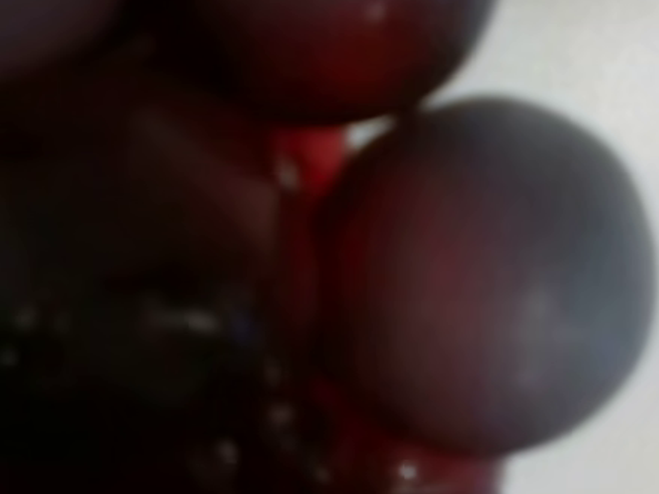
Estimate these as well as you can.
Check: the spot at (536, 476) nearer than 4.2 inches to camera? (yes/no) No
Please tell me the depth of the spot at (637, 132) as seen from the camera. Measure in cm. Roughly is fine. Depth: 15 centimetres.
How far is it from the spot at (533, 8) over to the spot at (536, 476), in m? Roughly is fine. The distance is about 0.10 metres.
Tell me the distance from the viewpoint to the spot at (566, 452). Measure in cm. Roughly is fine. Around 19 centimetres.
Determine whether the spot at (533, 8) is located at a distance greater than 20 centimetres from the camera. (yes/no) No
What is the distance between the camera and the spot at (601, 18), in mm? 136 millimetres, roughly.
